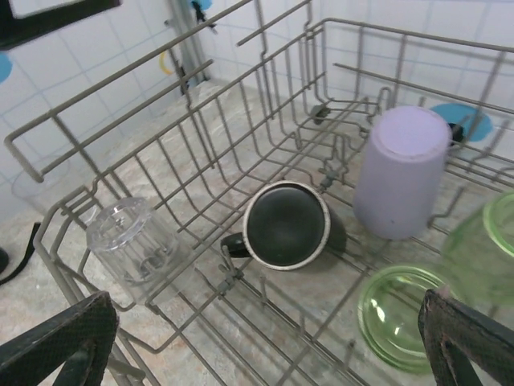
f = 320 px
Question: Side of the lavender plastic cup at (399, 173) with respect to the end effector: left or right?
Answer: right

Question: How far ahead of the fingertips is the lavender plastic cup at (399, 173), measured along the gripper's pointing direction (centimeters)?
Answer: 17.1

Question: What left-right and up-down translation of the end effector aligns it with the translucent green tumbler at (397, 314), leaving depth alone (centimeters)?
Answer: right: 7.9, down: 7.3

Question: How far ahead of the fingertips is the translucent green tumbler at (397, 314), measured along the gripper's pointing direction (centimeters)?
Answer: 6.6

